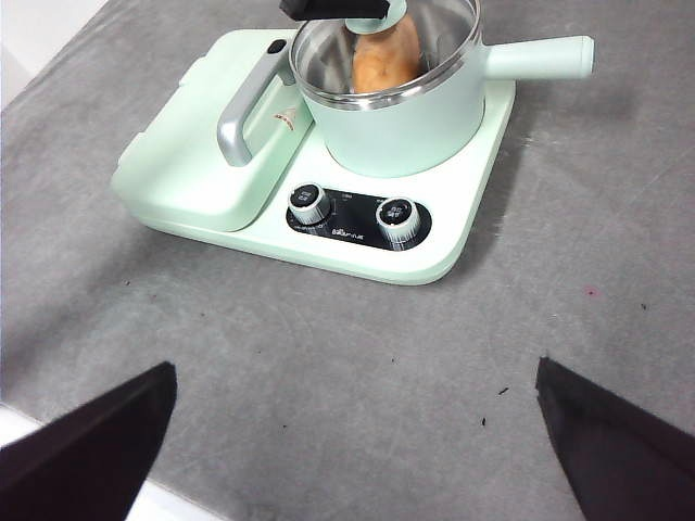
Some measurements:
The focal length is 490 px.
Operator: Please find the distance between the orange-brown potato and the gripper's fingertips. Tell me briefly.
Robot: Estimated at 0.332 meters.
